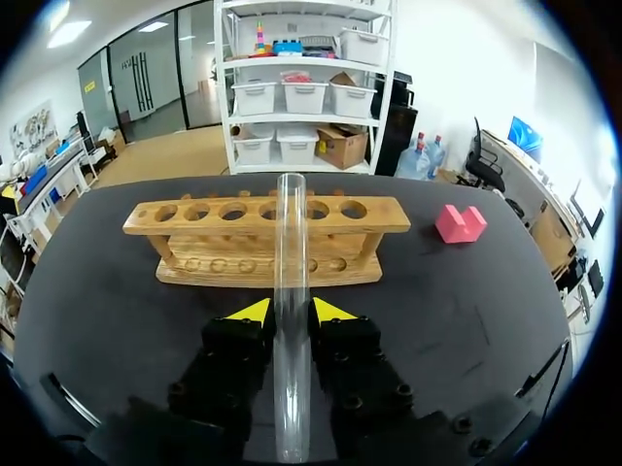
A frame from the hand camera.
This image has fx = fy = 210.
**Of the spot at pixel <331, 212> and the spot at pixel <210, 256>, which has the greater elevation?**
the spot at pixel <331, 212>

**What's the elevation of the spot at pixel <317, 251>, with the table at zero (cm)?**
approx. 1.5 centimeters

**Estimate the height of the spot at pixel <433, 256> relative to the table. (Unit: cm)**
approx. 0.0 centimeters

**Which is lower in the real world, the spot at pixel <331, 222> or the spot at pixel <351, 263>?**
the spot at pixel <351, 263>

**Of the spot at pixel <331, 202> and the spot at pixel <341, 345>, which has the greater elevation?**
the spot at pixel <341, 345>

